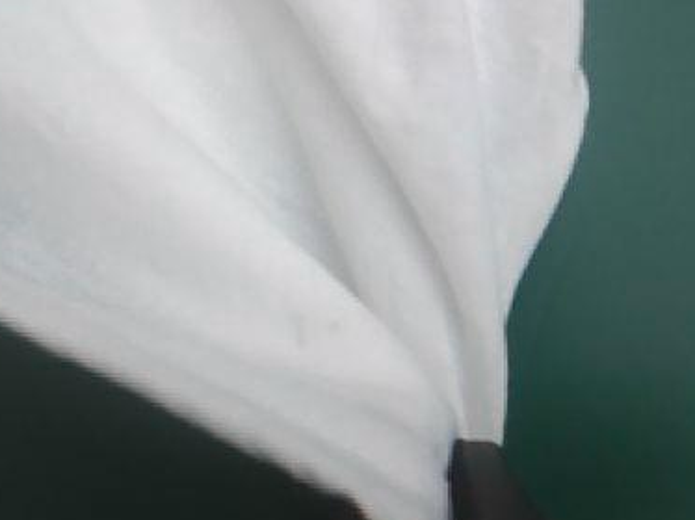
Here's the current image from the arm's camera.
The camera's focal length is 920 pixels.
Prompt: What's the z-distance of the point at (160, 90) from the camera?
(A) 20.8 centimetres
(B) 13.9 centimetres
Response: B

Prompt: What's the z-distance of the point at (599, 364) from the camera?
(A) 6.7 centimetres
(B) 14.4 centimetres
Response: B

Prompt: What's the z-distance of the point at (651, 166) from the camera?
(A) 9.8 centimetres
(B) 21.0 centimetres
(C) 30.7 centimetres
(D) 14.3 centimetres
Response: D

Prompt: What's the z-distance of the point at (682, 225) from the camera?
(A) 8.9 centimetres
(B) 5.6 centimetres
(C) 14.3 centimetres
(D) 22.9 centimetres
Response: C

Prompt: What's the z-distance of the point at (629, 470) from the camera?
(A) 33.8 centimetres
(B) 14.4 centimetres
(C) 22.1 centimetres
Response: B

